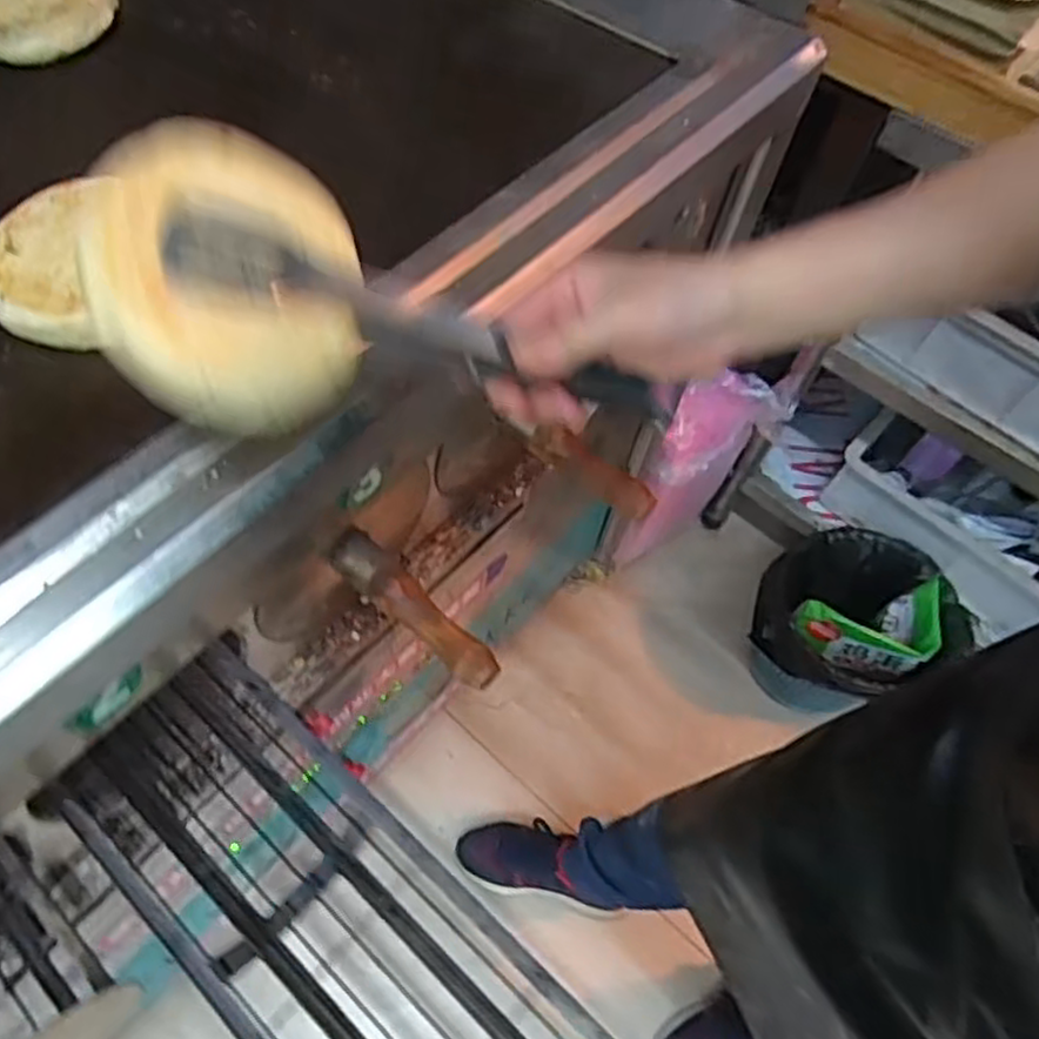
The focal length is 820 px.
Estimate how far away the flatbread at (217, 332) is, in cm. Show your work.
Endpoints: (217, 121), (219, 432)
Real size ~ 13.2 cm
Apparent size = sqrt((219 - 217)**2 + (432 - 121)**2) = 311 px
Depth = focal length * real size / apparent size = 820 * 13.2 / 311 = 34.8 cm
